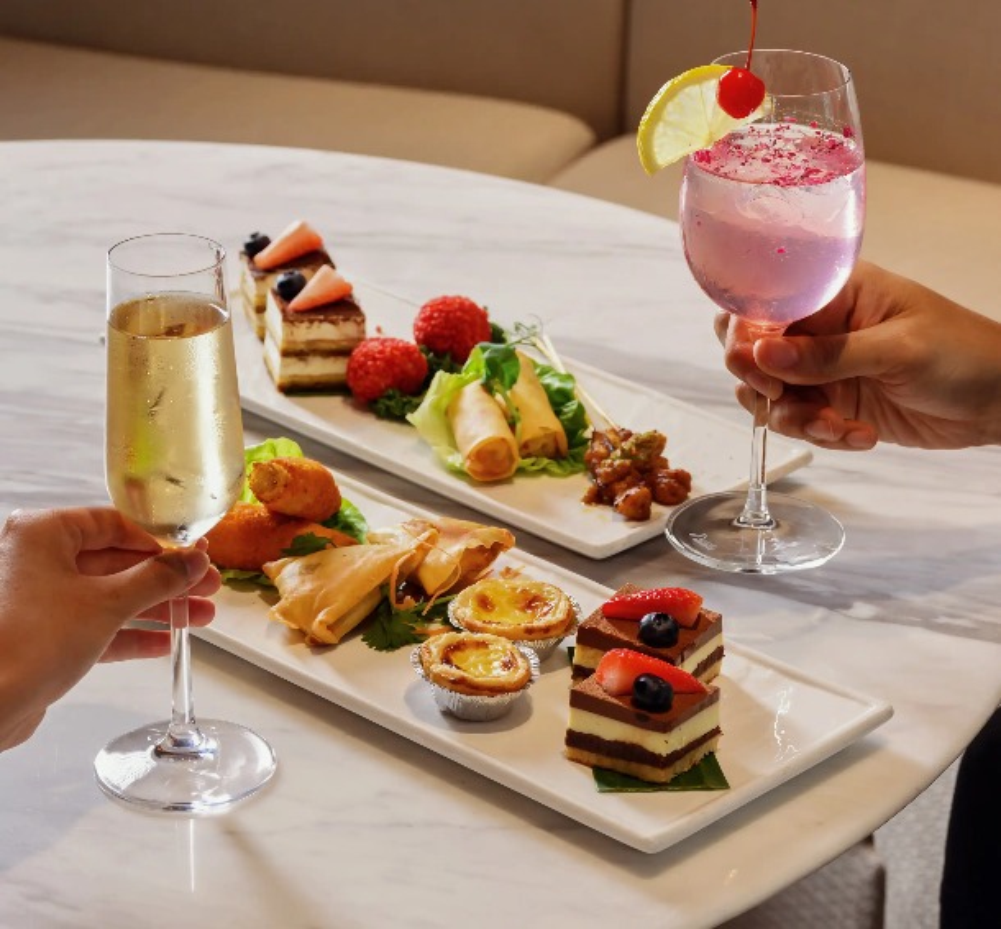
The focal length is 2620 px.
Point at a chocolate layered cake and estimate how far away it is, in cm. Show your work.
Location: (640, 731)
Opposite edges: (566, 727), (719, 736)
Size in the image = sqrt((719 - 566)^2 + (736 - 727)^2) = 153 px
Physical size: about 5.6 cm
Depth = focal length * physical size / size in the image = 2620 * 5.6 / 153 = 95.9 cm
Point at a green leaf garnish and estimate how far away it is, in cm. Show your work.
Location: (501, 383)
Opposite edges: (425, 394), (586, 417)
Size in the image = sqrt((586 - 425)^2 + (417 - 394)^2) = 163 px
Physical size: about 7.8 cm
Depth = focal length * physical size / size in the image = 2620 * 7.8 / 163 = 125.4 cm
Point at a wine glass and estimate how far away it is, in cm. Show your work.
Location: (173, 494)
Opposite edges: (163, 233), (187, 810)
Size in the image = sqrt((187 - 163)^2 + (810 - 233)^2) = 577 px
Physical size: about 20.4 cm
Depth = focal length * physical size / size in the image = 2620 * 20.4 / 577 = 92.6 cm
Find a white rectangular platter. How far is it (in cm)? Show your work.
Location: (537, 726)
Opposite edges: (197, 632), (837, 750)
Size in the image = sqrt((837 - 197)^2 + (750 - 632)^2) = 651 px
Physical size: about 24.7 cm
Depth = focal length * physical size / size in the image = 2620 * 24.7 / 651 = 99.4 cm
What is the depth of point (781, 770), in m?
0.962
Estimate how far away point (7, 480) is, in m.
1.169
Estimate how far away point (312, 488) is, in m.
1.098
